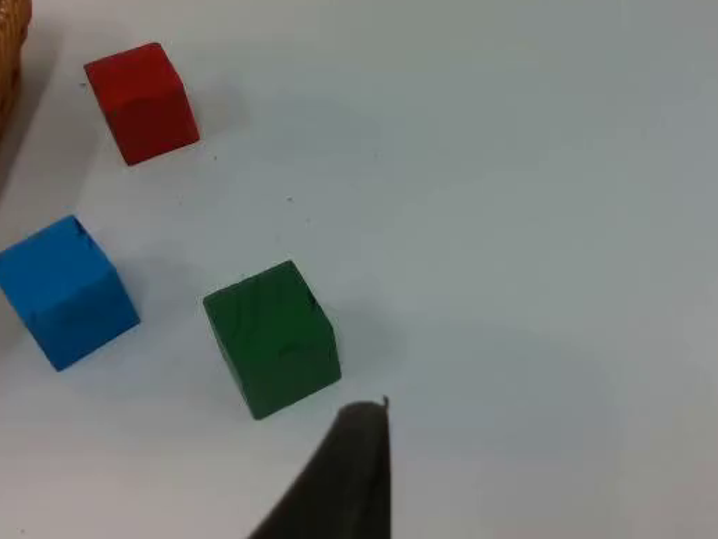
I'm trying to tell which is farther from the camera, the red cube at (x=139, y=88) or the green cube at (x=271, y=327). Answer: The red cube.
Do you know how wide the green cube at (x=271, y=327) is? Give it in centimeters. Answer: About 4.9 cm.
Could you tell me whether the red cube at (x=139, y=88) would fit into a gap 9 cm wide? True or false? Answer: True.
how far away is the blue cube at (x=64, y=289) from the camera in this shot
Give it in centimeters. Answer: About 41.8 cm.
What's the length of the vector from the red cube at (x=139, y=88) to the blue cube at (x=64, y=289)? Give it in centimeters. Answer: About 14.9 cm.
